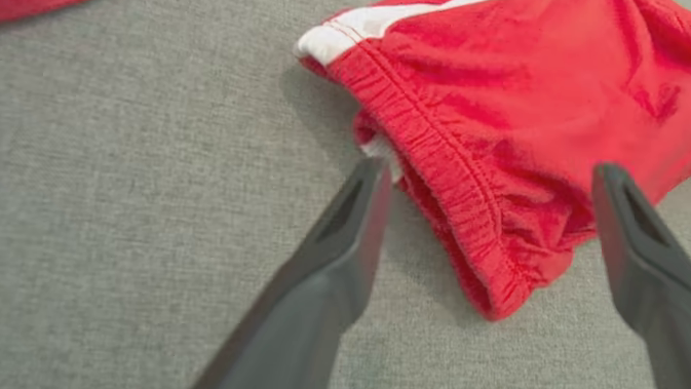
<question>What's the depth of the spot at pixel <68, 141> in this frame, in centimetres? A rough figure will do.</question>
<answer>17 centimetres</answer>
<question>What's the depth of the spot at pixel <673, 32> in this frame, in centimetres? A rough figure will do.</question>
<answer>27 centimetres</answer>
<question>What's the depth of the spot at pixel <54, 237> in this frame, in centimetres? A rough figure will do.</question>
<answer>16 centimetres</answer>
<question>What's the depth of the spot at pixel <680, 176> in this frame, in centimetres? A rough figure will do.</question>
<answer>24 centimetres</answer>
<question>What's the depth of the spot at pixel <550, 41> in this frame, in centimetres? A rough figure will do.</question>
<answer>23 centimetres</answer>
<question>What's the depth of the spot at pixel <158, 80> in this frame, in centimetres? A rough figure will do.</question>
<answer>19 centimetres</answer>
